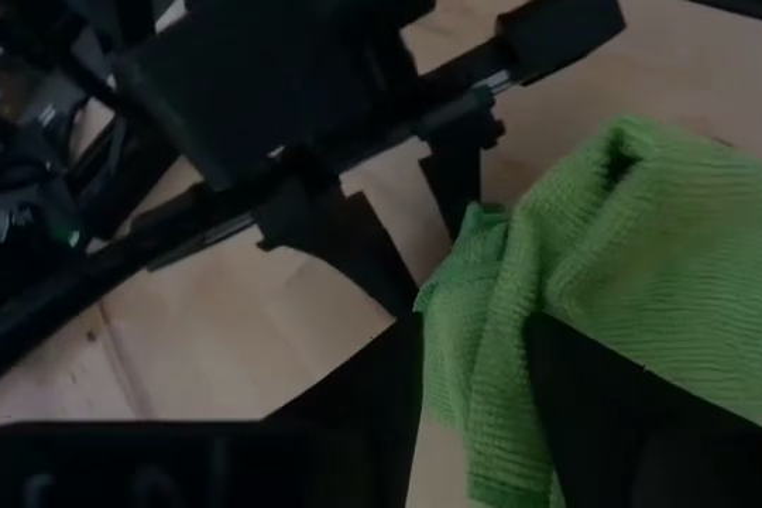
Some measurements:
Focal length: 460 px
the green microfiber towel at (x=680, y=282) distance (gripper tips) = 67 mm
